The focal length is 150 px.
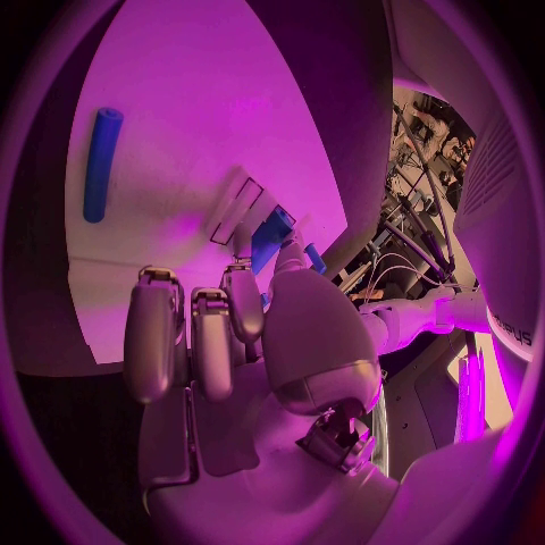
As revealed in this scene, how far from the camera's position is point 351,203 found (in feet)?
0.832

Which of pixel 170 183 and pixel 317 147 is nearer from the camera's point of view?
pixel 170 183

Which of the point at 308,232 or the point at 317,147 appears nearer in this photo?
the point at 317,147

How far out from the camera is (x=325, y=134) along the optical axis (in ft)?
0.398

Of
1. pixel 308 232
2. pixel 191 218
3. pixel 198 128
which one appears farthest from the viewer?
pixel 308 232

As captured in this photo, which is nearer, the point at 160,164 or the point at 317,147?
the point at 160,164

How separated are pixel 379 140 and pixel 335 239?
19.2 cm

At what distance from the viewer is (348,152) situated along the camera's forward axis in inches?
6.08

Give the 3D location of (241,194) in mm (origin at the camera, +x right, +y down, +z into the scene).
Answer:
(-21, -48, 112)

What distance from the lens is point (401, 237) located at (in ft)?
1.664

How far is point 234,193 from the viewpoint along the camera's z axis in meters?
0.110

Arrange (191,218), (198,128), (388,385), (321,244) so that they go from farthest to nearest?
1. (388,385)
2. (321,244)
3. (191,218)
4. (198,128)

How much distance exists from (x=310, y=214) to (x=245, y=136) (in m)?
0.133

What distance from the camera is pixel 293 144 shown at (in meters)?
0.114

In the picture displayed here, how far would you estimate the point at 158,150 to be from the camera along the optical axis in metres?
0.066

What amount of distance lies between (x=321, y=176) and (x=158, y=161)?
163 mm

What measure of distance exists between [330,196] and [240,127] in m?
0.158

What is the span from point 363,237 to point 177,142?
0.584m

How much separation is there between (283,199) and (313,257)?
0.376 ft

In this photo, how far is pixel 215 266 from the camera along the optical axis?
0.562ft

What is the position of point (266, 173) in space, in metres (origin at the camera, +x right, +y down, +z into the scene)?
(-0.002, -0.069, 0.122)

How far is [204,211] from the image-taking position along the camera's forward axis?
116 millimetres

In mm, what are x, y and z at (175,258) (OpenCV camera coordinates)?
(-89, -10, 130)
